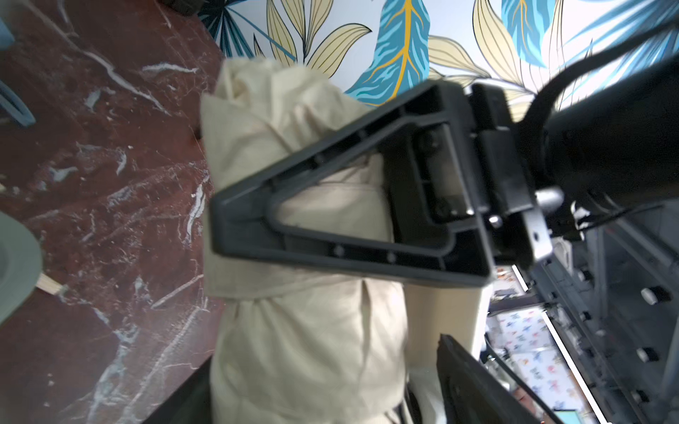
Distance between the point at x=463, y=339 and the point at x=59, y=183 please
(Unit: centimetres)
about 40.6 centimetres

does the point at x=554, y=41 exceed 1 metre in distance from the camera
no

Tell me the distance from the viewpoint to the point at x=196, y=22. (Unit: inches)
about 21.4 inches

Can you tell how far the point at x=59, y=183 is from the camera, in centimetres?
about 26.4 centimetres

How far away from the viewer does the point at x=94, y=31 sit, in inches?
about 13.6 inches

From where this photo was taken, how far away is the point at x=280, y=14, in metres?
about 0.570 metres

